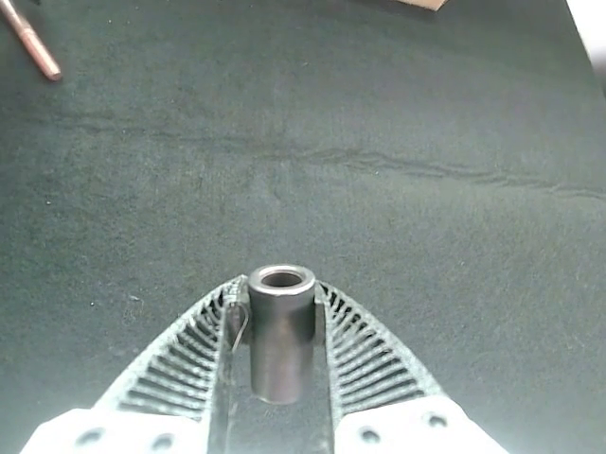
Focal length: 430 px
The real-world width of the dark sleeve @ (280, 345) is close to 1.9 cm.
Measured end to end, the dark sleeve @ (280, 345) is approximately 4.2 cm.
